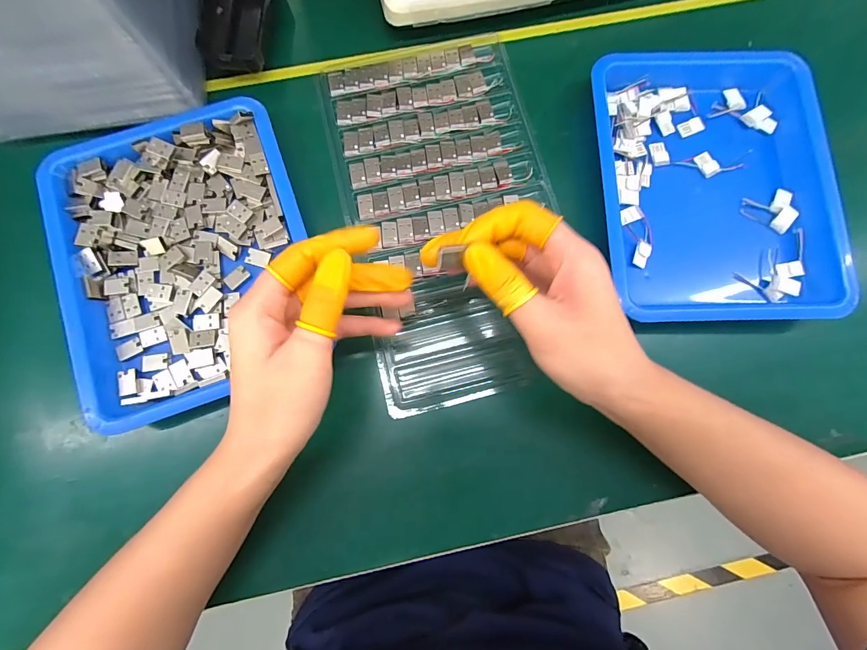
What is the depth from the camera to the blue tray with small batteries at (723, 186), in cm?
29.9
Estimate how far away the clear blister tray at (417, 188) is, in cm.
30.2
